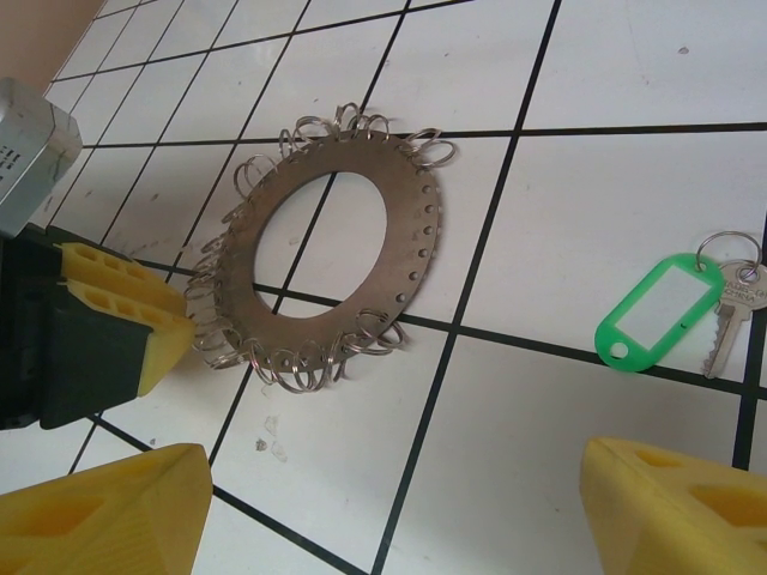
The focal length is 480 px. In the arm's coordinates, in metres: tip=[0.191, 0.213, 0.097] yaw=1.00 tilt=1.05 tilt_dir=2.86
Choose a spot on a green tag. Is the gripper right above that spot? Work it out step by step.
Green tag: at (677, 292)
Spot straight below the gripper: (508, 504)
Offset right in the image ≈ 0.069 m
Offset up in the image ≈ 0.063 m
Image right, in the arm's axes = (cos(yaw), sin(yaw)) = (cos(1.00), sin(1.00)) = (0.540, 0.841)
Image up, in the arm's axes = (-sin(yaw), cos(yaw)) = (-0.841, 0.540)
Move = offset right · image right + offset up · image up = 0.069 · (0.540, 0.841) + 0.063 · (-0.841, 0.540) = (-0.016, 0.092) m
Goal = tip + move = (0.191, 0.213) + (-0.016, 0.092) = (0.175, 0.305) m
Distance to move = √((-0.016)² + 0.092²) = 0.093 m
Lined up (within 0.02 m)? 0.093 ≥ 0.02, so no
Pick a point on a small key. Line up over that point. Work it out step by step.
Small key: at (744, 296)
Spot straight below the gripper: (508, 504)
Offset right in the image ≈ 0.086 m
Offset up in the image ≈ 0.058 m
Image right, in the arm's axes = (cos(yaw), sin(yaw)) = (cos(1.00), sin(1.00)) = (0.540, 0.841)
Image up, in the arm's axes = (-sin(yaw), cos(yaw)) = (-0.841, 0.540)
Move = offset right · image right + offset up · image up = 0.086 · (0.540, 0.841) + 0.058 · (-0.841, 0.540) = (-0.002, 0.104) m
Goal = tip + move = (0.191, 0.213) + (-0.002, 0.104) = (0.189, 0.317) m
Distance to move = √((-0.002)² + 0.104²) = 0.104 m
Already lined up (within 0.02 m)? 0.104 ≥ 0.02, so no
